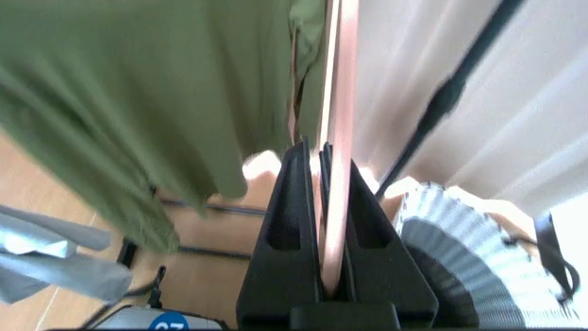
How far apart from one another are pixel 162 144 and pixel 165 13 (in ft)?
0.606

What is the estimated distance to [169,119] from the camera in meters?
0.423

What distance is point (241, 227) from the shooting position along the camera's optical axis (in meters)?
1.073

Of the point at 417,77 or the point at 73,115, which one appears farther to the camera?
the point at 417,77

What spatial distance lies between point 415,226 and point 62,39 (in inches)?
32.09

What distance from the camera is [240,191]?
70.2 cm

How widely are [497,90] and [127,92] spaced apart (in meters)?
0.755

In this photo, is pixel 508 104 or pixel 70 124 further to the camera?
pixel 508 104

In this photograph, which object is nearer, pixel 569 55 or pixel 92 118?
pixel 92 118

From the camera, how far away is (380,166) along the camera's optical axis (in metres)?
1.097

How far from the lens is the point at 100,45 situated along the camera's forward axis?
295mm

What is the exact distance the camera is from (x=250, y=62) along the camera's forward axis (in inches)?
18.00

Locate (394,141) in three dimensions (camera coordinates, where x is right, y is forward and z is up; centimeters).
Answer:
(30.5, 93.4, 7.3)

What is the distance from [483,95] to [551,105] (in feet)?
0.515

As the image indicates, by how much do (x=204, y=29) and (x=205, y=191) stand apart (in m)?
0.352

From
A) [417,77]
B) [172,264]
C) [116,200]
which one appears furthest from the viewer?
[172,264]

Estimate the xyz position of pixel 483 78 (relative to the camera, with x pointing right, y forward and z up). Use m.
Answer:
(0.419, 0.672, 0.193)

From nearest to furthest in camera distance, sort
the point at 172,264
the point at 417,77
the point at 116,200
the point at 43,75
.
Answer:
1. the point at 43,75
2. the point at 116,200
3. the point at 417,77
4. the point at 172,264

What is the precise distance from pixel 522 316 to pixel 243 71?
0.747 metres

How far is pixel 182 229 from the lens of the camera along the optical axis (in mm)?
1051

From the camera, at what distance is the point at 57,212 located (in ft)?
3.570

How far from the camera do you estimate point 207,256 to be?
102.1 centimetres

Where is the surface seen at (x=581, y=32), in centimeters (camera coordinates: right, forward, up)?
(53.0, 55.9, 24.4)
